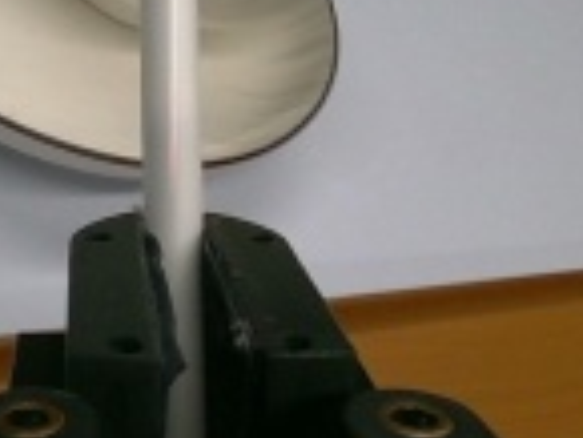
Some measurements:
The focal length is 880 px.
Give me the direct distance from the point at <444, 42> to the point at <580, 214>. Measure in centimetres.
9.4
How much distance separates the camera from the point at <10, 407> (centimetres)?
7.0
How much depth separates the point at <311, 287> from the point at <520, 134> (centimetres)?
30.9
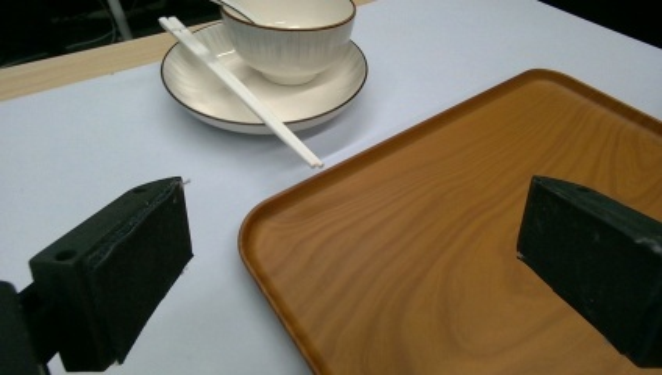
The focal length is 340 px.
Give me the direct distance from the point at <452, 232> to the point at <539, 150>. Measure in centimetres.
13.3
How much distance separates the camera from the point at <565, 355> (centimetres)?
18.4
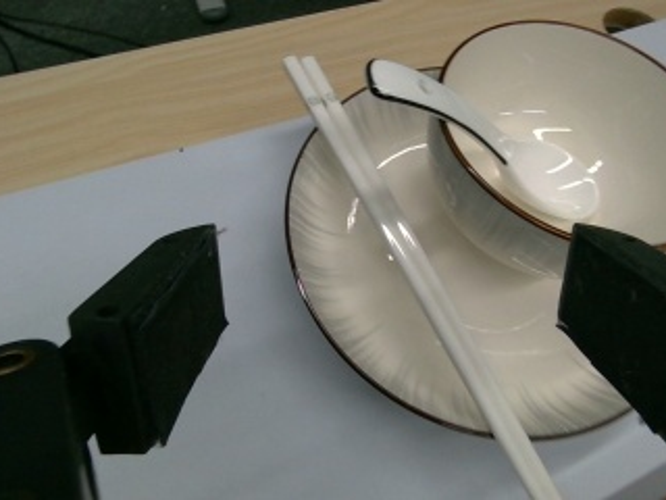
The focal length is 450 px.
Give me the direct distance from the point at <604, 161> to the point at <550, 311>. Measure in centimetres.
7.3
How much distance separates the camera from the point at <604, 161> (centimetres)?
19.7
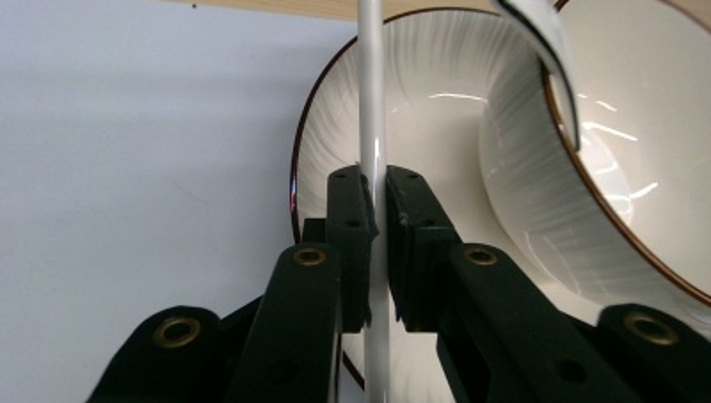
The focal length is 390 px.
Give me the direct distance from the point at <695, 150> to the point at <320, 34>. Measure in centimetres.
16.2
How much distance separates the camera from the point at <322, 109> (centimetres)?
13.5
